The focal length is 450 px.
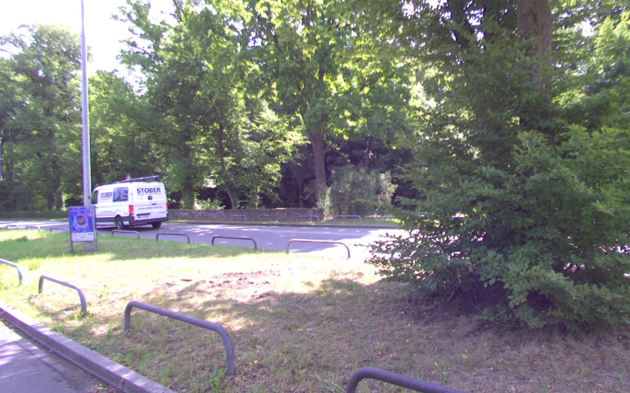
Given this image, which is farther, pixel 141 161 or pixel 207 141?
pixel 141 161

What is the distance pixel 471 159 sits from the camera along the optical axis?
4.46 meters

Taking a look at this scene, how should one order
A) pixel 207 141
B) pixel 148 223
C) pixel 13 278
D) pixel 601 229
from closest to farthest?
pixel 601 229, pixel 13 278, pixel 148 223, pixel 207 141

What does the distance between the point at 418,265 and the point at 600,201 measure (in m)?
4.48

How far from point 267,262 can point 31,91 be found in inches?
2058

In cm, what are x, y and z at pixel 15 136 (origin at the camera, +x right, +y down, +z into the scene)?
(-3561, -692, 5568)

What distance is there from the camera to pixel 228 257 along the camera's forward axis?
9.92m

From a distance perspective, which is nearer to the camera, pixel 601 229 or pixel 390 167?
pixel 601 229

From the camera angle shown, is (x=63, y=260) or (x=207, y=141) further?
(x=207, y=141)

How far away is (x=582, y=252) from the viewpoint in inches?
158

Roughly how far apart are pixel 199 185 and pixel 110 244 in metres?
20.6

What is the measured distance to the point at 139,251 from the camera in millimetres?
11966

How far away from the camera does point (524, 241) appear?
4132 millimetres

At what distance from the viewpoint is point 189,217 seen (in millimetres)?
33291

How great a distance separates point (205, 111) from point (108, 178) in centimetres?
1944

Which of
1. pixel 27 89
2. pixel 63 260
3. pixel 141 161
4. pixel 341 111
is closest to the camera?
pixel 63 260

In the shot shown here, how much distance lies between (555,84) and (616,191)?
5.48 feet

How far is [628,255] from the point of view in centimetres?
379

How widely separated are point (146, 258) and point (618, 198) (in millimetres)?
9531

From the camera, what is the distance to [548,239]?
3902 mm

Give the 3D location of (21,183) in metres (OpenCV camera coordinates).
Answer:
(-40.62, -1.73, 64.66)

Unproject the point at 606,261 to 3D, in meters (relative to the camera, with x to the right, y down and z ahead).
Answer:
(2.45, 0.53, 3.66)

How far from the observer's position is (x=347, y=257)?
32.4 ft
